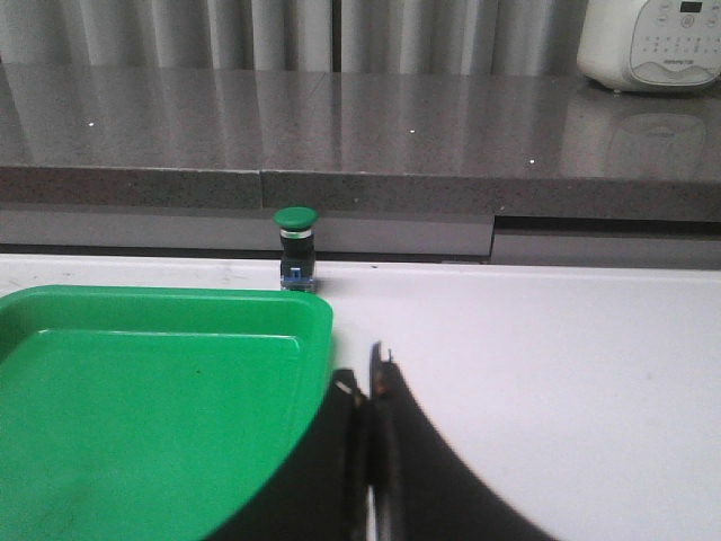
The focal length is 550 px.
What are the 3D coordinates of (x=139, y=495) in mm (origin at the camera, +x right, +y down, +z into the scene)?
(-118, 128, 302)

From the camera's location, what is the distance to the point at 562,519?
295 millimetres

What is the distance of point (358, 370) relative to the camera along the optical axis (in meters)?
0.404

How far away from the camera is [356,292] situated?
1.650 ft

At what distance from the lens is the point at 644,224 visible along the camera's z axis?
1.771 feet

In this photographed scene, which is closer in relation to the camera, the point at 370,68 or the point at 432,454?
the point at 432,454

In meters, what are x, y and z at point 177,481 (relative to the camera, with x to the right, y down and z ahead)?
(-0.100, 0.125, 0.311)

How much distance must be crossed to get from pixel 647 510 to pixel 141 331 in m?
0.361

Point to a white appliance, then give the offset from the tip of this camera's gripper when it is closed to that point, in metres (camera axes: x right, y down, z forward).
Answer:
(653, 44), offset (0.430, -0.343, 0.701)

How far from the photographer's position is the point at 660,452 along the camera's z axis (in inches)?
13.24

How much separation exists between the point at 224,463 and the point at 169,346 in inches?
5.21

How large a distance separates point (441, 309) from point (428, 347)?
58mm

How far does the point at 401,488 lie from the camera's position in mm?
71

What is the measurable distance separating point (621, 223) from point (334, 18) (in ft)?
2.355

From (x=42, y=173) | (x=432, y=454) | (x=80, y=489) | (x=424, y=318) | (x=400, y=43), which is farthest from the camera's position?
(x=400, y=43)

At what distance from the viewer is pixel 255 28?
1052 millimetres

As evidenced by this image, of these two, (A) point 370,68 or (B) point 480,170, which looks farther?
(A) point 370,68

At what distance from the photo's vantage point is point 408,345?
0.432 meters
